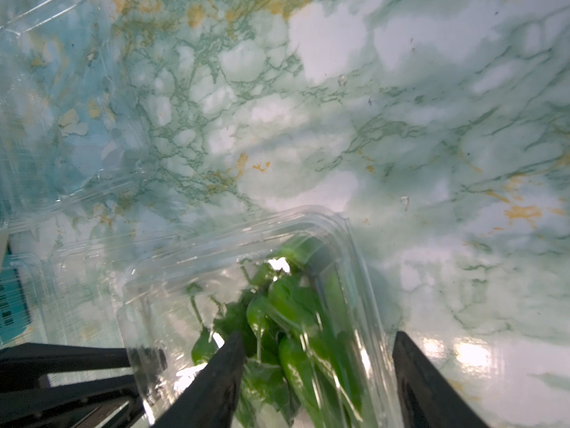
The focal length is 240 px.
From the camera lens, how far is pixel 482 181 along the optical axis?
0.348ft

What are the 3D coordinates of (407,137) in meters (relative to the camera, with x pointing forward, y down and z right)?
(0.119, -0.037, 0.064)

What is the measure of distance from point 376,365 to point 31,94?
39.4cm

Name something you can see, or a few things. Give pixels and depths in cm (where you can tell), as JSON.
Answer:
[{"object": "empty container", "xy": [40, 111], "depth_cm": 26.9}, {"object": "peppers", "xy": [290, 308]}]

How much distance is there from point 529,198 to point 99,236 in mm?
328

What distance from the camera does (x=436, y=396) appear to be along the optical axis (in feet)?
0.20

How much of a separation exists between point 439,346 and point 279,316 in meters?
0.09

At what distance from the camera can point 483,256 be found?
0.11m

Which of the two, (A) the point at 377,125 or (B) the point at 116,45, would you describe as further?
(B) the point at 116,45

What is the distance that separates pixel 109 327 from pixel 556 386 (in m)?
0.34

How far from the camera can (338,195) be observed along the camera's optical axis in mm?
139

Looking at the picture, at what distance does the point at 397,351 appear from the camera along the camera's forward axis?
0.09m

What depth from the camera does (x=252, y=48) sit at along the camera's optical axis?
0.500 feet

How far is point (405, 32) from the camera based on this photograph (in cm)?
11.3

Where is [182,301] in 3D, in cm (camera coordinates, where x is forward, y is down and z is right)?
(20.6, 6.6, -8.2)

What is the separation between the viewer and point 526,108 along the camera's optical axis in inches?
3.75

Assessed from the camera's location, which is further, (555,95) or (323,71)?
(323,71)

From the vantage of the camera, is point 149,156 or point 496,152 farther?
point 149,156
